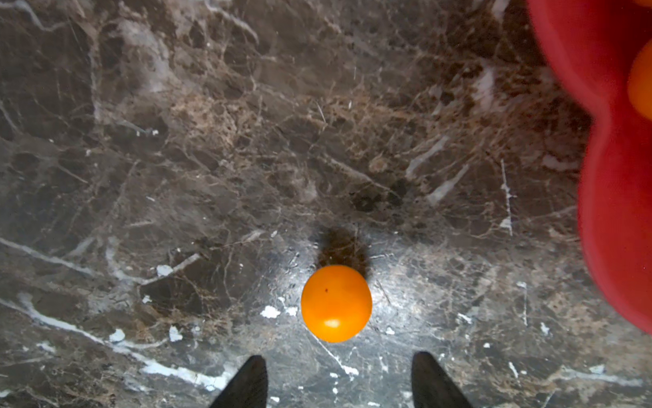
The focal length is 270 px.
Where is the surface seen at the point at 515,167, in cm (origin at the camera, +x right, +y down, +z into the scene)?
(8.6, -1.6, 11.8)

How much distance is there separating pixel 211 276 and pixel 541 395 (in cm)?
19.4

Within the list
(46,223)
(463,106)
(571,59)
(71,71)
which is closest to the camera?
(571,59)

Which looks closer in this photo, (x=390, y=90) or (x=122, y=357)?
(x=390, y=90)

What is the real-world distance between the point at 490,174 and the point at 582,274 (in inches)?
2.63

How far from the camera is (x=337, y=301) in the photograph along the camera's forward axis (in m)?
0.12

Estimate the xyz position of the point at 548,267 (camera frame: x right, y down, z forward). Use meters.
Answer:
(0.109, 0.029, 0.125)

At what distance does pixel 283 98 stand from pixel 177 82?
51 mm

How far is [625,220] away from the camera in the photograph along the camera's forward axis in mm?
80

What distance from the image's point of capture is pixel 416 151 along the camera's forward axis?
4.84 inches

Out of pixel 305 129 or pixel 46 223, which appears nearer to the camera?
pixel 305 129

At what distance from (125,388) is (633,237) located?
273mm

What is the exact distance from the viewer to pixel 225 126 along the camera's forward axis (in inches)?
5.25

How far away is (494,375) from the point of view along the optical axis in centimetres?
14.1

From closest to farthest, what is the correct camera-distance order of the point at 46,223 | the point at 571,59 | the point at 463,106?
the point at 571,59, the point at 463,106, the point at 46,223

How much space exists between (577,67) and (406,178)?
0.227 ft

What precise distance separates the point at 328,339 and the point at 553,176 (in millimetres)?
123

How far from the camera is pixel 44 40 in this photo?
137 mm

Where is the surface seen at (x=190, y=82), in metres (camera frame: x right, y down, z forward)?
(-0.063, -0.053, 0.131)

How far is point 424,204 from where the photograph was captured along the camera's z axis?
0.418 feet

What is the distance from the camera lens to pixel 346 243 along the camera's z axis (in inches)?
5.39

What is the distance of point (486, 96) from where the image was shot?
0.375ft

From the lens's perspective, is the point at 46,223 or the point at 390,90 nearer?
the point at 390,90
